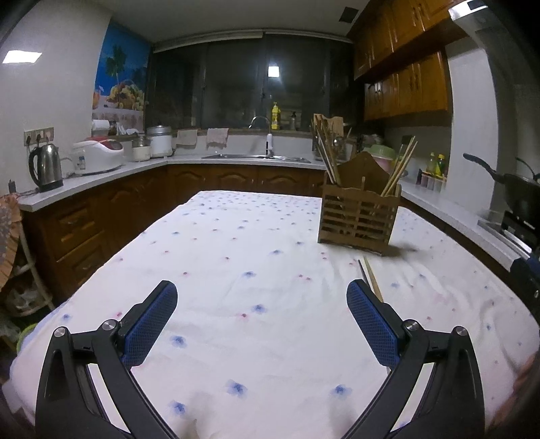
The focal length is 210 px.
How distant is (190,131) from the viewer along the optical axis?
6.004 ft

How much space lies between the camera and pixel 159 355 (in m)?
0.147

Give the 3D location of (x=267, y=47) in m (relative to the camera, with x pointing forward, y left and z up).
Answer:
(1.621, -0.082, 1.831)

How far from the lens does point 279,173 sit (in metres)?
1.380

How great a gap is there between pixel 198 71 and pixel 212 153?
1012 mm

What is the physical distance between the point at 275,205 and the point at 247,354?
46.8 cm

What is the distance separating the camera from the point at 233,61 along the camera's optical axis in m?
1.713

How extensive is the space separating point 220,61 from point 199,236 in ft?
7.296

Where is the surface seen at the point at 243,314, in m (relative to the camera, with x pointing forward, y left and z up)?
(0.213, 0.018, -0.102)

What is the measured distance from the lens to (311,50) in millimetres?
1584

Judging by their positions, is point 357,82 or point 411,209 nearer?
point 411,209

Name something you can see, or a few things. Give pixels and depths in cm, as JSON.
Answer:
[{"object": "white counter", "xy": [103, 178], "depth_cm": 79.9}, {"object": "tropical poster", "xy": [122, 70], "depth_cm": 127.8}]

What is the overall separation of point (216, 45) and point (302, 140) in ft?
4.896

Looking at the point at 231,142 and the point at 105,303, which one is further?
the point at 231,142

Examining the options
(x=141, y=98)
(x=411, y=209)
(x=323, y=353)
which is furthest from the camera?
(x=141, y=98)

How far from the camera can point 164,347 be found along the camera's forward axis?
0.158m

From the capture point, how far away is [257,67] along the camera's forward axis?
172.0cm

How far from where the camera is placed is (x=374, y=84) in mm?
1362
